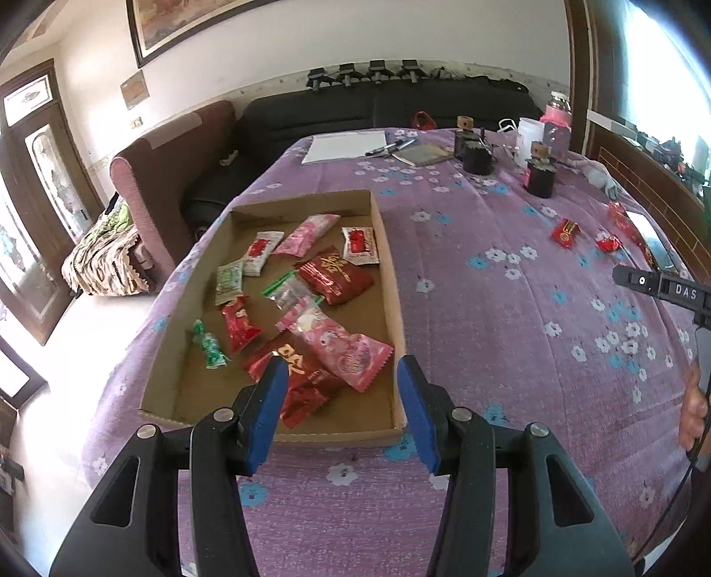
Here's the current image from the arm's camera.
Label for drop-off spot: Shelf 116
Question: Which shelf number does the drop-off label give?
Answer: Shelf 116

Question: In this picture, how far from the camera is the cardboard tray @ x=391, y=284, in centimeters? Roughly is fine.
Answer: 23 centimeters

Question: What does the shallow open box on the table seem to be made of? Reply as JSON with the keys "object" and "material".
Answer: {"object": "shallow open box", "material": "cardboard"}

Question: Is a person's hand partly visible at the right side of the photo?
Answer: Yes, it is.

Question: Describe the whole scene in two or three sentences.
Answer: A gripper with blue-lined jaws reaches toward a table covered in a purple flowered cloth, where a shallow open box holds several small wrapped packets. Other items, including dark jars, papers and a phone, lie around the table. Behind it are a dark sofa and a wall with framed pictures, with a door on the left.

Question: What is the distance between the camera and point x=353, y=393, in centimeters? Roughly is fine.
Answer: 20 centimeters

